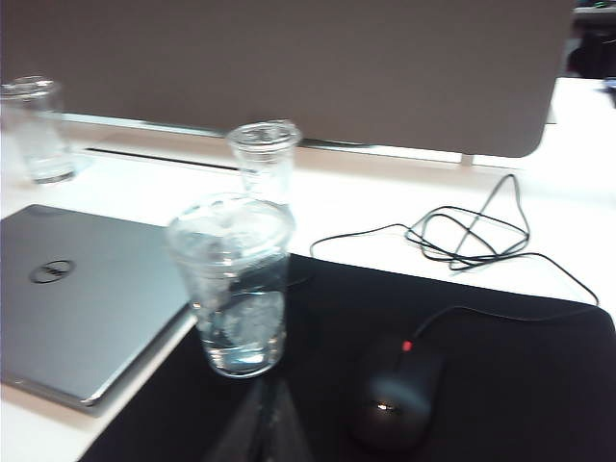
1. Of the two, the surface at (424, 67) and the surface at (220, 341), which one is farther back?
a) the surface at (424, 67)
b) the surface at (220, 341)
a)
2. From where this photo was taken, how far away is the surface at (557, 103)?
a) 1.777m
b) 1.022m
b)
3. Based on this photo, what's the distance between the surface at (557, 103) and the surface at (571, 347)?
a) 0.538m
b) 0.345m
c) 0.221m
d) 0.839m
d)
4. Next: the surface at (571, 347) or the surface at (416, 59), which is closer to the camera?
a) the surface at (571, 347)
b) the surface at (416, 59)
a)
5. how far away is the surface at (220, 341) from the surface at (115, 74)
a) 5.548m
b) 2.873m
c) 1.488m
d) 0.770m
d)
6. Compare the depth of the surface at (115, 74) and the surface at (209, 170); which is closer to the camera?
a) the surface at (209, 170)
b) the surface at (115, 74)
a)
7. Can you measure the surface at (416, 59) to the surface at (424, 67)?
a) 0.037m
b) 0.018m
b)
